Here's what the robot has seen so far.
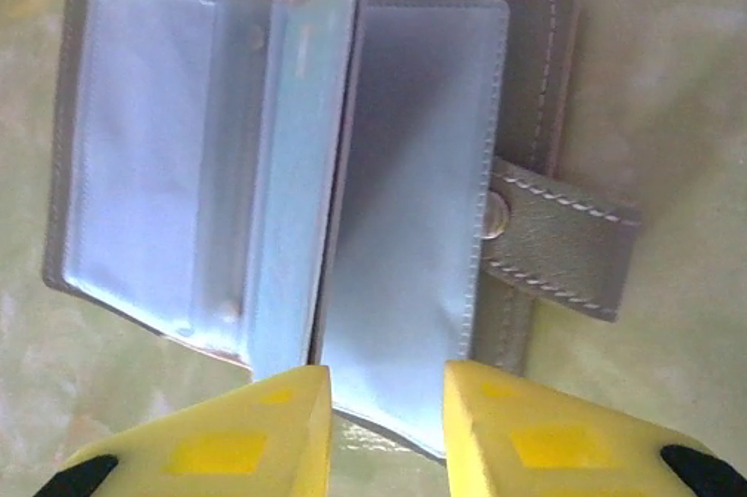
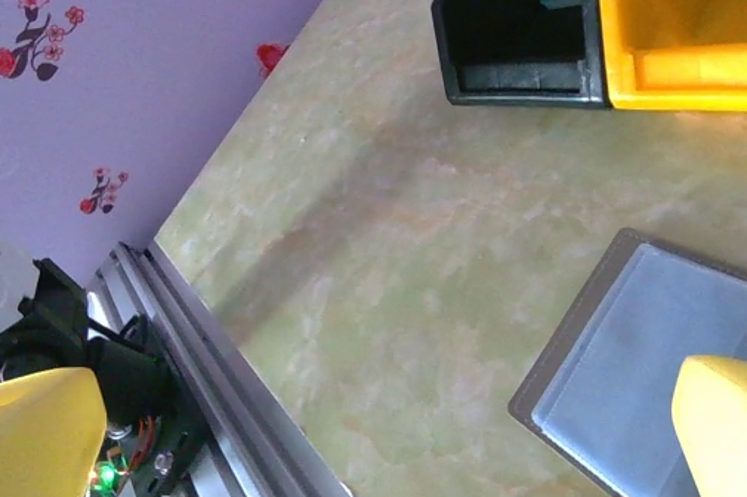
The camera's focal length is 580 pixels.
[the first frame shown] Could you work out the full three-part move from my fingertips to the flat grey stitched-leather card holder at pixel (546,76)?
Right by 32 mm / up by 40 mm / forward by 43 mm.

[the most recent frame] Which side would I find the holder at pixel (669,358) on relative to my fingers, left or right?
Right.

